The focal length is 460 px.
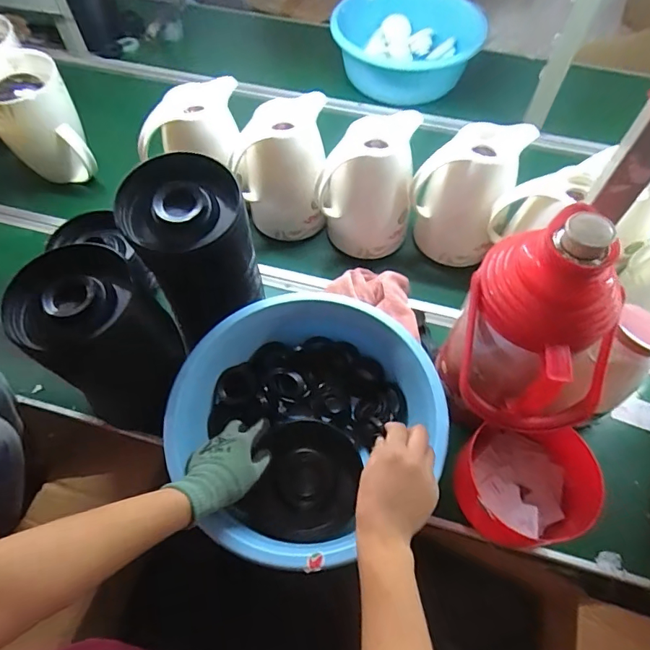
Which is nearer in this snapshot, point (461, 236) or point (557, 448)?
point (557, 448)

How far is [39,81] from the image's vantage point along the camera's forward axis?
93.9 centimetres

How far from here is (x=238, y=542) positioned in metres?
0.54

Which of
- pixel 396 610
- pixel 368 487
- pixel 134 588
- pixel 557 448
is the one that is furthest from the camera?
pixel 134 588

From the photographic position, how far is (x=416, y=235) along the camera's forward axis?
35.26 inches

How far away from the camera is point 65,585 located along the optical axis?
0.38 m

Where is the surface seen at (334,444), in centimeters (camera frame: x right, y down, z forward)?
(1.4, 16.9, 65.0)

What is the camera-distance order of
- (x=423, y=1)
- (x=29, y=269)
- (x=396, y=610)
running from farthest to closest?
(x=423, y=1) > (x=29, y=269) > (x=396, y=610)

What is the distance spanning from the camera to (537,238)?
49.0 centimetres

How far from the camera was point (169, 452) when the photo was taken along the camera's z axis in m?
0.67

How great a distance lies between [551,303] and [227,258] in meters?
0.40

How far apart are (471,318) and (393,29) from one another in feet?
3.17

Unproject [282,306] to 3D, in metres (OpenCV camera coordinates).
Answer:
(-0.066, -0.028, 0.705)

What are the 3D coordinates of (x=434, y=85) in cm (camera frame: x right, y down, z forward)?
(27.0, -59.0, 113.2)

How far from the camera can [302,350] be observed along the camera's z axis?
0.74 m

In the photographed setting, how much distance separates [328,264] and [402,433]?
489 millimetres

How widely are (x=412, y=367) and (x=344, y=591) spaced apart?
41.2cm

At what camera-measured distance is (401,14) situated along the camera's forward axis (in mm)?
1154

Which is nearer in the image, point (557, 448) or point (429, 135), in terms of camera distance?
point (557, 448)

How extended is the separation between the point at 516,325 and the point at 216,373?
17.03 inches

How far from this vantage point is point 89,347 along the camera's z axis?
63.7 centimetres

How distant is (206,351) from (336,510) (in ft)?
0.96

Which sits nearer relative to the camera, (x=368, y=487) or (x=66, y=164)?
(x=368, y=487)
